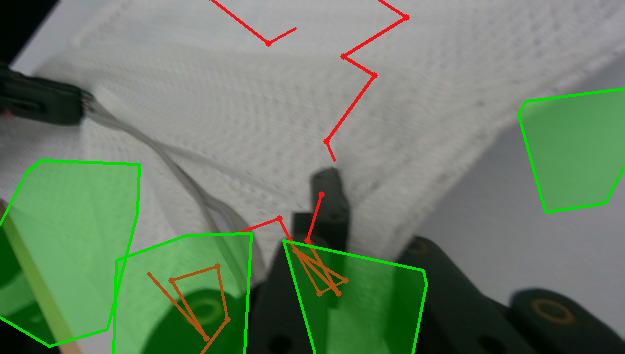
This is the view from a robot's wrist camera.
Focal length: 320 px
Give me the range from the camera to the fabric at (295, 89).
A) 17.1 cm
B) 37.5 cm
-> A) 17.1 cm
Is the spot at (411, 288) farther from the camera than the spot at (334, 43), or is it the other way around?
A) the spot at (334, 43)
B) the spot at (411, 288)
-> A) the spot at (334, 43)
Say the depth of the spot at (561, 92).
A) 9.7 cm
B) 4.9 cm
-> A) 9.7 cm
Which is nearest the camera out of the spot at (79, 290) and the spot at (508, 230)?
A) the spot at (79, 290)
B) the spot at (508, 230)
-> B) the spot at (508, 230)
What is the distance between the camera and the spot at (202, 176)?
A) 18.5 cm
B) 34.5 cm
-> A) 18.5 cm
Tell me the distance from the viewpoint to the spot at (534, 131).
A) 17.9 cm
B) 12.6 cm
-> B) 12.6 cm
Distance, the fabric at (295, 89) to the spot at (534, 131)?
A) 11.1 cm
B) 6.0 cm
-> A) 11.1 cm
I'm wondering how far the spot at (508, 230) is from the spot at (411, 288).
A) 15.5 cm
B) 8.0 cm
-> B) 8.0 cm
